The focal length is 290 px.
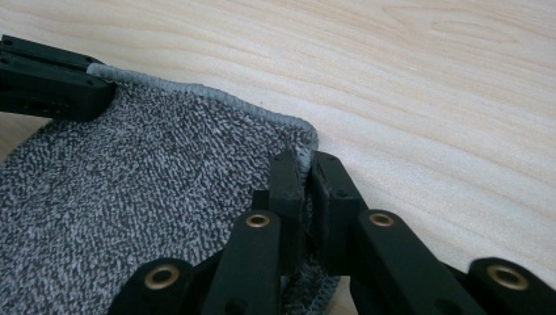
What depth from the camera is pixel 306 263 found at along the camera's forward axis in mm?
83

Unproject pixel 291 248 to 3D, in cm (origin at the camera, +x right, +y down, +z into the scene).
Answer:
(0.4, 2.3, 7.3)

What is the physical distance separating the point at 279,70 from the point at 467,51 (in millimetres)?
89

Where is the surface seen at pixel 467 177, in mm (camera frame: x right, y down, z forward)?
(73, 8, 109)

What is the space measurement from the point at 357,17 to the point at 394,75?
0.042m

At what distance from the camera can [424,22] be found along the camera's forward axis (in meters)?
0.143

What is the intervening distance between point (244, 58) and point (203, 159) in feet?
0.240

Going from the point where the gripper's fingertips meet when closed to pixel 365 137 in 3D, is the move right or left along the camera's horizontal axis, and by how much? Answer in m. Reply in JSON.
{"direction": "right", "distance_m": 0.029}

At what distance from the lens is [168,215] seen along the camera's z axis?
0.094 metres

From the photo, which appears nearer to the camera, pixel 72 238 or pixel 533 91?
pixel 72 238

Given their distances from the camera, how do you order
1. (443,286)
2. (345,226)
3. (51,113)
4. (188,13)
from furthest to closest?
(188,13), (51,113), (345,226), (443,286)

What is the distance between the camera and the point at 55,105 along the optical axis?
0.120 meters

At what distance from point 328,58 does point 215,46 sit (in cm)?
6.2

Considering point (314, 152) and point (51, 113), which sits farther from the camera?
point (51, 113)

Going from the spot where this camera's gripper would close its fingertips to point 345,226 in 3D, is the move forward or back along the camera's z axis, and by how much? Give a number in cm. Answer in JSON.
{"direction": "back", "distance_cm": 3.9}

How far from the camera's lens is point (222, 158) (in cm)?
9.9

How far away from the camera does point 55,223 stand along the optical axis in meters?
0.095

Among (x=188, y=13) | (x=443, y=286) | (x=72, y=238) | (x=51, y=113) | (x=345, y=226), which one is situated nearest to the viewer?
(x=443, y=286)

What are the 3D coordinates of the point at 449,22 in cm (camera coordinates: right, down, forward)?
(8.6, -6.7, 14.1)

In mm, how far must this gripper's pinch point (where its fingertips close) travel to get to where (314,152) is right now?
18

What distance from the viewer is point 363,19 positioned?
150mm

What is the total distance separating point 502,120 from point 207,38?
0.487 ft

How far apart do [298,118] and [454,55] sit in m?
0.088

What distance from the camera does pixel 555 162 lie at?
10.7 centimetres

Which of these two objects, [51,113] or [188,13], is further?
[188,13]

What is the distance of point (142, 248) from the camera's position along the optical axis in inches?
3.57

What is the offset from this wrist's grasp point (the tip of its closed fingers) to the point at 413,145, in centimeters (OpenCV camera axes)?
(4.7, -1.2, 0.5)
